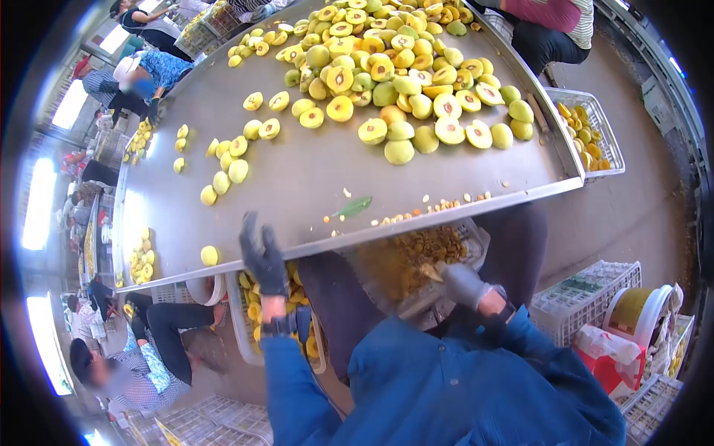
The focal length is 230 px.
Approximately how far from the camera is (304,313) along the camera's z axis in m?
0.390

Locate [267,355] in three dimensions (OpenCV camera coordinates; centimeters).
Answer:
(-17.4, 21.6, 32.6)

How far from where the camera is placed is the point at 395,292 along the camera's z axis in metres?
0.742

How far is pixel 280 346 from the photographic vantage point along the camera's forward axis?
1.097 feet

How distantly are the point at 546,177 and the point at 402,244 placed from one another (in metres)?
0.496

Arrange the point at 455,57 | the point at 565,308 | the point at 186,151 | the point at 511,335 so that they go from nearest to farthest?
1. the point at 511,335
2. the point at 455,57
3. the point at 565,308
4. the point at 186,151

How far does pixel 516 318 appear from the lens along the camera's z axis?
12.72 inches

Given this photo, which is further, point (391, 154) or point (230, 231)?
point (230, 231)

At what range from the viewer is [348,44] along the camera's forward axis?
0.451m

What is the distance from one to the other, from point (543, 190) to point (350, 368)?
555 millimetres

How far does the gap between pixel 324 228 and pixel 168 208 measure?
2.418ft

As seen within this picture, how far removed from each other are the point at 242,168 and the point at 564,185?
2.631 ft

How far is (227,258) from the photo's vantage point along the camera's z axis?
0.582 m

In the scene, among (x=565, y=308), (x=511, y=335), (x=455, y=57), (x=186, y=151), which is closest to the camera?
(x=511, y=335)

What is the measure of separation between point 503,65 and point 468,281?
618 millimetres

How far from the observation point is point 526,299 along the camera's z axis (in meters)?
0.352

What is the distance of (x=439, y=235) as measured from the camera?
0.731 meters

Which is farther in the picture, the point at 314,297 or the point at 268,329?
the point at 314,297

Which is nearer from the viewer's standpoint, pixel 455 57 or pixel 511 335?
pixel 511 335

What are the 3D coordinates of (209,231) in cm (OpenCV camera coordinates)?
(-49.9, 0.2, 59.8)

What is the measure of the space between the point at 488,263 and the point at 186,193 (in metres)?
0.971

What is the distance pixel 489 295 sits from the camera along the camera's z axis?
36.3 centimetres

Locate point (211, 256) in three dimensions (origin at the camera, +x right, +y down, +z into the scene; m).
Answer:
(-0.459, 0.077, 0.558)
